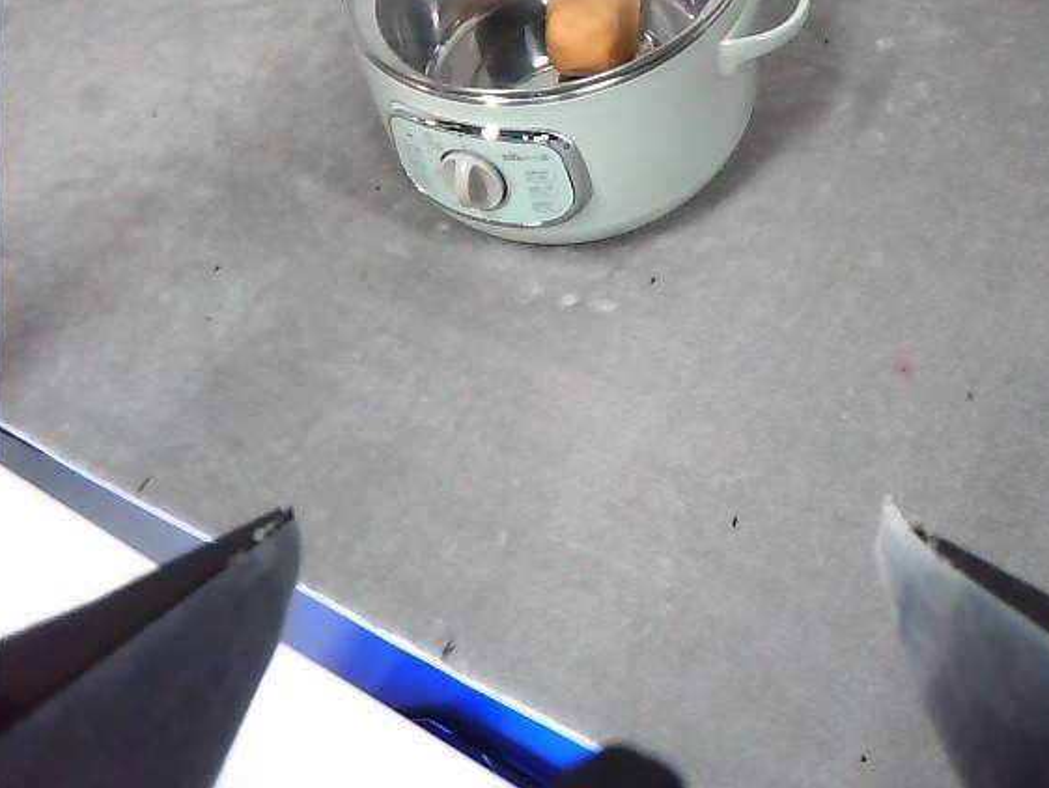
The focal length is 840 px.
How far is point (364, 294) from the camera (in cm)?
54.9
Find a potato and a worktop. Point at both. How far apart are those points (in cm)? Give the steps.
Potato: at (592, 14), depth ≈ 50.9 cm
Worktop: at (779, 393), depth ≈ 47.8 cm
Difference in the image plane ≈ 25.1 cm
Depth difference = 50.9 - 47.8 = 3.1 cm
Straight-line distance = √(difference in the image plane² + depth difference²) = √(25.1² + 3.1²) = 25.3 cm
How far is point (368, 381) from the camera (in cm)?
51.5
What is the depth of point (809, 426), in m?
0.466
